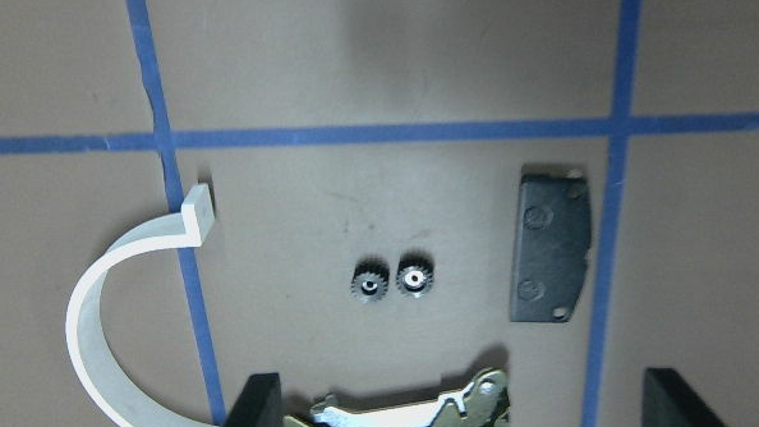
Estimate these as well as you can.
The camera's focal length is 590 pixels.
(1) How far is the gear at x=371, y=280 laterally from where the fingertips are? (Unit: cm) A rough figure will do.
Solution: Probably 4cm to the left.
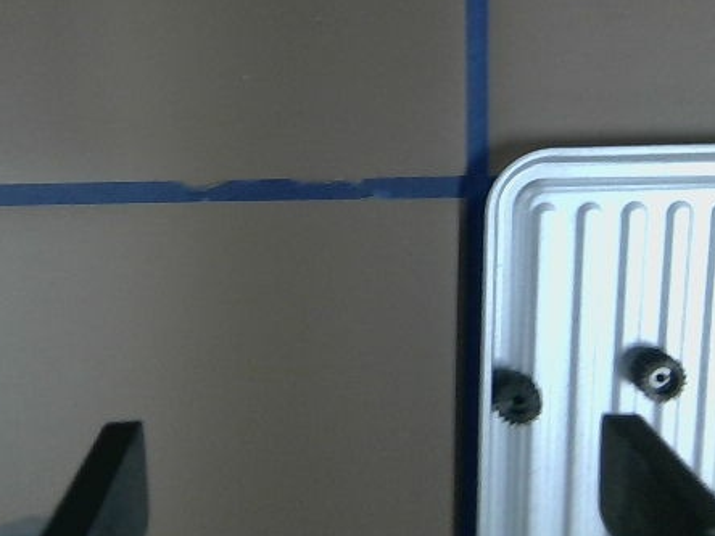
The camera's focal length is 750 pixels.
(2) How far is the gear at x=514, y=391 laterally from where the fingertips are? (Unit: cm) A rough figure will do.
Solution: Probably 8cm to the right.
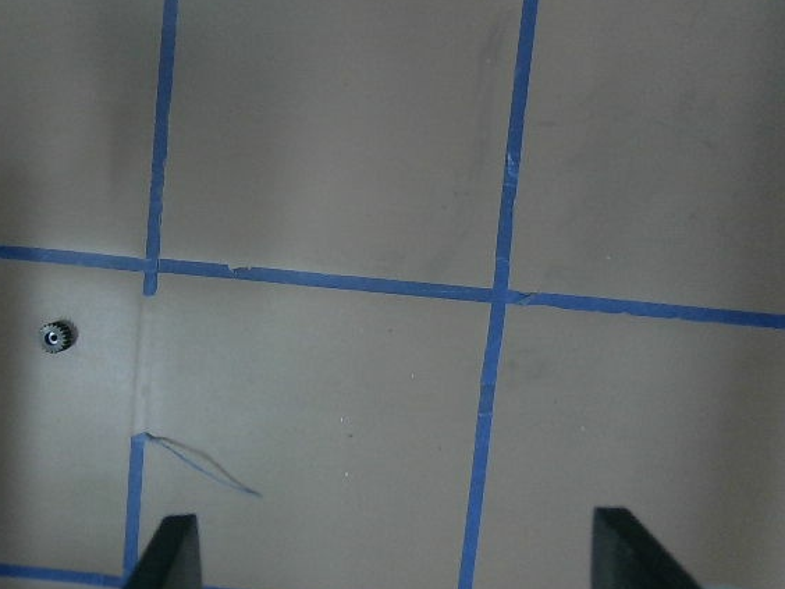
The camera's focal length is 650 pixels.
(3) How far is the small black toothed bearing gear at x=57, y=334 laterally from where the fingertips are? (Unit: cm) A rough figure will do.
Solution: Probably 22cm to the left.
